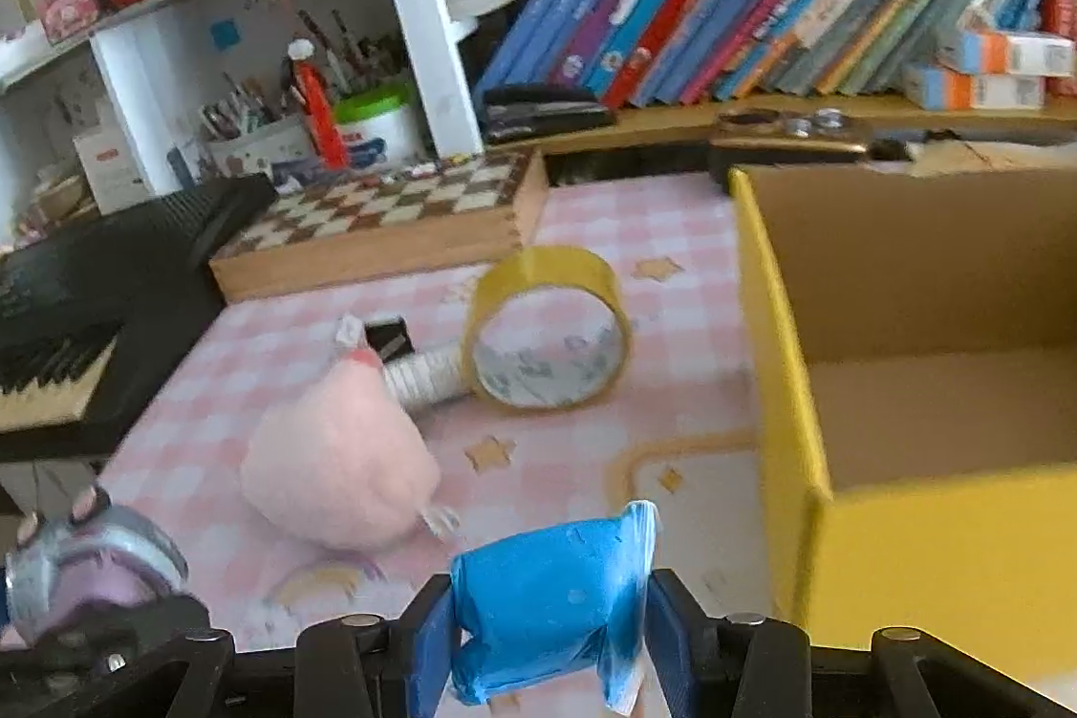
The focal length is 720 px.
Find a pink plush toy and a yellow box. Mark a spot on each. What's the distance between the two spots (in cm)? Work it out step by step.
Pink plush toy: pixel (337, 466), depth ≈ 29.7 cm
Yellow box: pixel (1038, 405), depth ≈ 32.0 cm
Difference across the image ≈ 35.3 cm
Depth difference = 32.0 − 29.7 = 2.3 cm
Straight-line distance = √(difference across the image² + depth difference²) = √(35.3² + 2.3²) = 35.4 cm
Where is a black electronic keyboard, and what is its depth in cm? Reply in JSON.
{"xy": [39, 354], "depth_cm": 59.6}
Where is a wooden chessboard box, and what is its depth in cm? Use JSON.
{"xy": [469, 211], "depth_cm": 53.2}
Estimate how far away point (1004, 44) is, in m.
0.53
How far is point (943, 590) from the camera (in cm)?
18.0
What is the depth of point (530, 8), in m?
0.63
